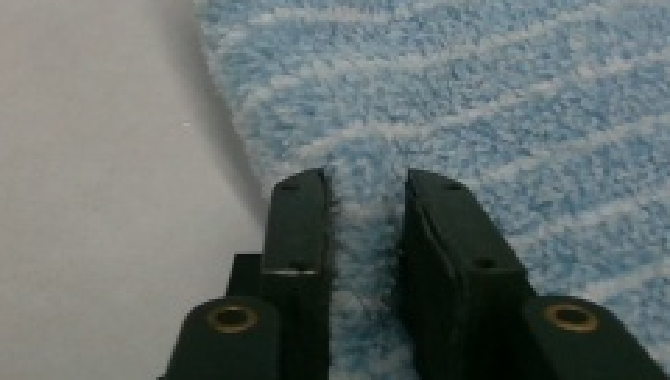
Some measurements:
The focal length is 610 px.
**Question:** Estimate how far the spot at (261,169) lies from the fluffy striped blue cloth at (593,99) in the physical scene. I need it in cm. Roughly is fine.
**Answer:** 6 cm

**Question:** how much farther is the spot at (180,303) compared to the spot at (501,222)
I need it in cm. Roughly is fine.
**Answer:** 2 cm

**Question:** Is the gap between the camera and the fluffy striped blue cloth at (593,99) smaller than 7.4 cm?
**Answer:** no

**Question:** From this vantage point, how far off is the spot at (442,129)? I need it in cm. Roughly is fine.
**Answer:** 10 cm

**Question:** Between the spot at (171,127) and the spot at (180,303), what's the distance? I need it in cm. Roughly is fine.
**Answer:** 4 cm

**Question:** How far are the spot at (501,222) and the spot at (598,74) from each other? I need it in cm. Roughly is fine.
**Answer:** 4 cm

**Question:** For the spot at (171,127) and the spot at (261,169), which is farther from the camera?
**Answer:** the spot at (171,127)

